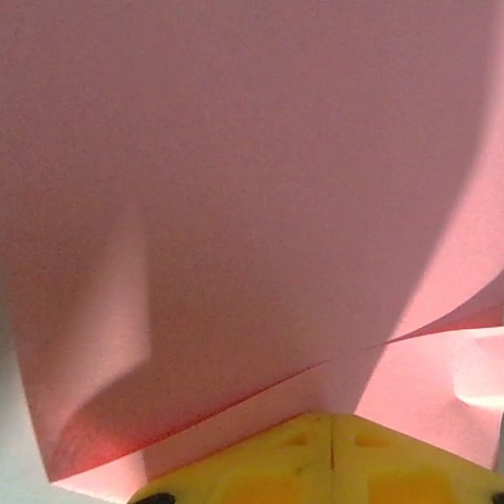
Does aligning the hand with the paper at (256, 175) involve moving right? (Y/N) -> N
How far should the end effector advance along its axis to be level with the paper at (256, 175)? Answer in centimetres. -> Roughly 0.5 cm ahead of the tips.
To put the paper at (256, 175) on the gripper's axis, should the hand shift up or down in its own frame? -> Move up.
